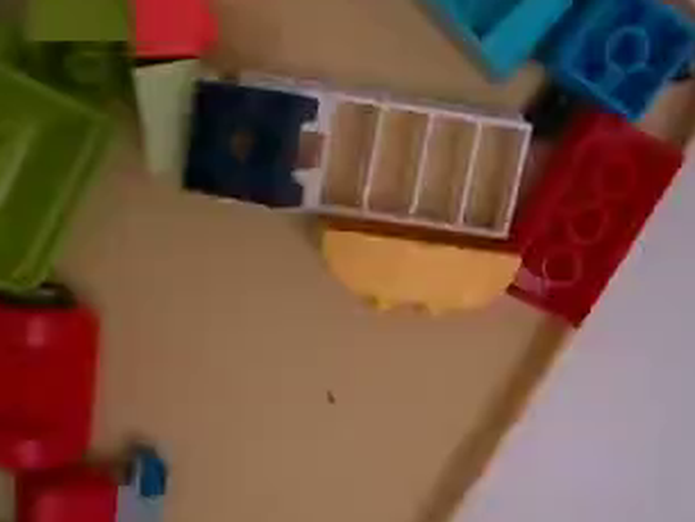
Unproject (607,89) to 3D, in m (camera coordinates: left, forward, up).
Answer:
(-0.080, 0.294, 0.053)

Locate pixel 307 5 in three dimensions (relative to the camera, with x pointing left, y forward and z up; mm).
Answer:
(14, 300, 83)

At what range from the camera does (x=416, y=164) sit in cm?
29.9

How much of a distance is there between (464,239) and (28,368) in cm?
15.0

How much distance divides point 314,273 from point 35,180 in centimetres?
10.1

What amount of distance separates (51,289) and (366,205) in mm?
110

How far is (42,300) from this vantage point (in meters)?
0.288

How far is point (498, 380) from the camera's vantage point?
1.084 feet

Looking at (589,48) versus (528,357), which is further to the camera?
(528,357)

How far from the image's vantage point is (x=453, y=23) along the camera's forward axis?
11.55 inches

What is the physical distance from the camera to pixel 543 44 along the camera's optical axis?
30.0 centimetres

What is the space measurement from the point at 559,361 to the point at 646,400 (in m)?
0.037

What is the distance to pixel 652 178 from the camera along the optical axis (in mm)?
304

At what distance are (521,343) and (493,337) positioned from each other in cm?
1.0

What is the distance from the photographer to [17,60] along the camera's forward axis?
0.272m

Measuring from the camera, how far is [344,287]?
1.040 feet

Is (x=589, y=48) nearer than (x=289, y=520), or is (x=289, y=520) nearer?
(x=589, y=48)

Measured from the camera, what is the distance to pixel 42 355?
0.929ft

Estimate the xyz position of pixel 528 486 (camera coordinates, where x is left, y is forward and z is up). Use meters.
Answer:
(-0.068, 0.343, -0.086)

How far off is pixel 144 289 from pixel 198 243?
0.025 meters

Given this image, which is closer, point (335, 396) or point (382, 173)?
point (382, 173)
